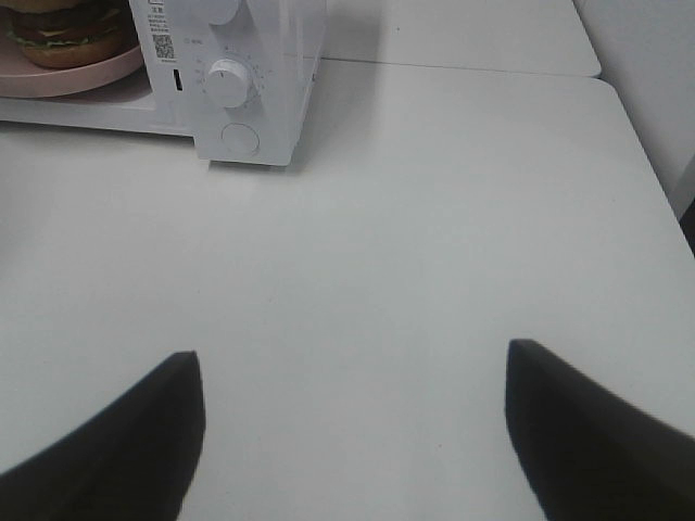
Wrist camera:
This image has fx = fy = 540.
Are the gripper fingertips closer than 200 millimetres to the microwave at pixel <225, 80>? no
